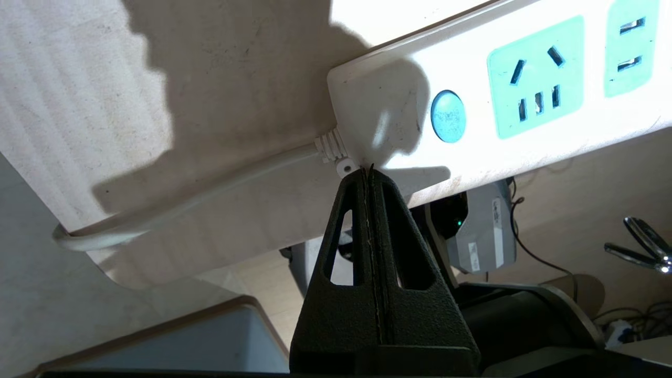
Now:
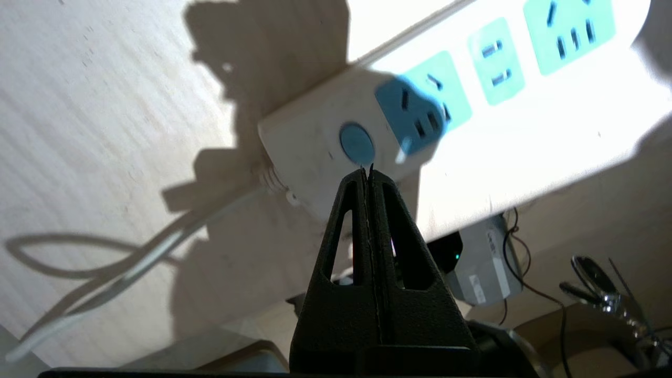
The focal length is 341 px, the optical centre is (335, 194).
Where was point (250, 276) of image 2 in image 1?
hidden
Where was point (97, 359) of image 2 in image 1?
[164, 266]
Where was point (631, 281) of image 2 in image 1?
[601, 263]
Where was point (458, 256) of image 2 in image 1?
[460, 222]
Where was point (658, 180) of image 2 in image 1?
[645, 169]
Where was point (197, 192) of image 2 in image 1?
[343, 48]
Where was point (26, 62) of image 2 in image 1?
out of view
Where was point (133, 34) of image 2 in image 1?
out of view
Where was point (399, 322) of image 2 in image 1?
on the gripper
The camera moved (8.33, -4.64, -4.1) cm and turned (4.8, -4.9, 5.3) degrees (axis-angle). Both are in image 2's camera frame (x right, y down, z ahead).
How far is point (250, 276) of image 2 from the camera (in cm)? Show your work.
Match in image 1: hidden, so can't triangulate
Depth by eye ≈ 20.1 cm
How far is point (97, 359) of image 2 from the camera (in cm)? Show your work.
Match in image 1: (164, 266)
Lens distortion: small
With the camera's turn undone = (164, 266) rotated by (-4.8, 4.9, -5.3) degrees = (204, 307)
Parallax in x = 204 - 97 = 107 px
Pixels from centre = 204 - 335 = -131 px
Depth = (focal length × move right - pixels from centre × move ahead) / parallax = (341 × 8.33 - (-131) × (-4.1)) / 107 = (2840.53 - 537.1) / 107 = 2303.43 / 107 = 21.5 cm
